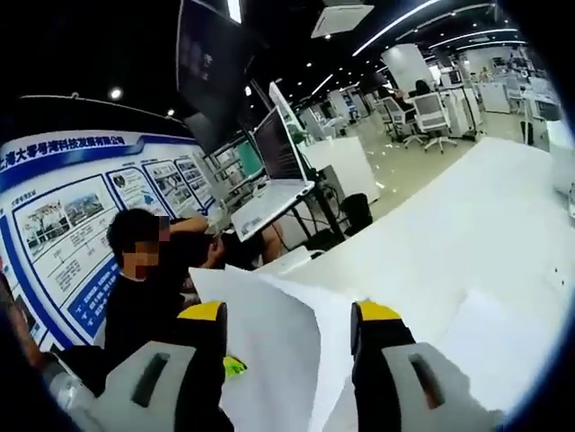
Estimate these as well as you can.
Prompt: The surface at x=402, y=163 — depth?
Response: Somewhere near 96.4 inches.

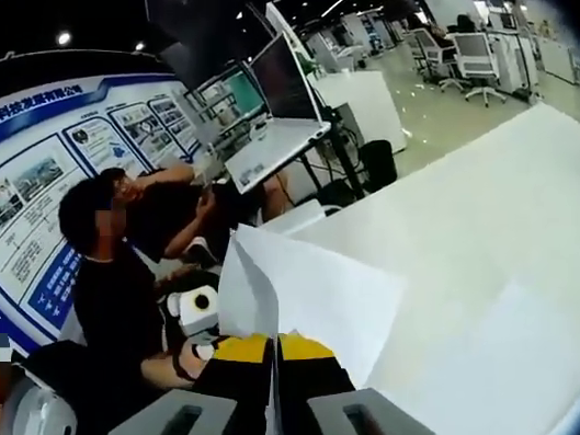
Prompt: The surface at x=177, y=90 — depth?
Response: Somewhere near 149.9 inches.

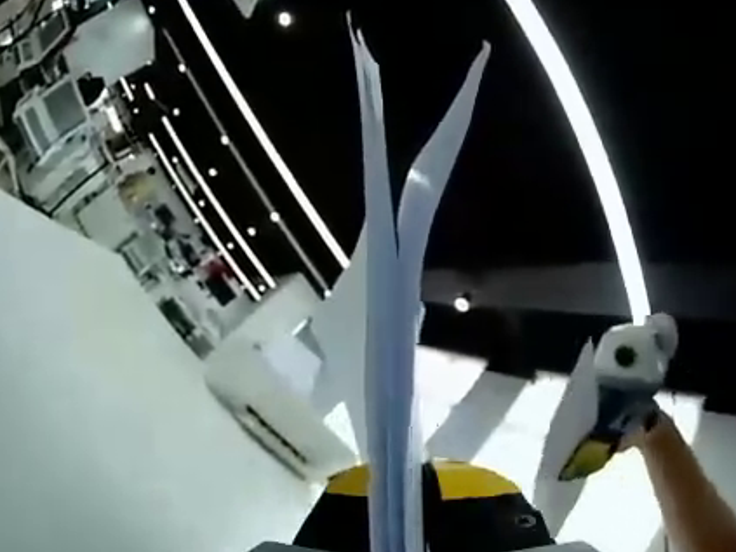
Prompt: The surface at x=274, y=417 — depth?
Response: Somewhere near 33.4 inches.

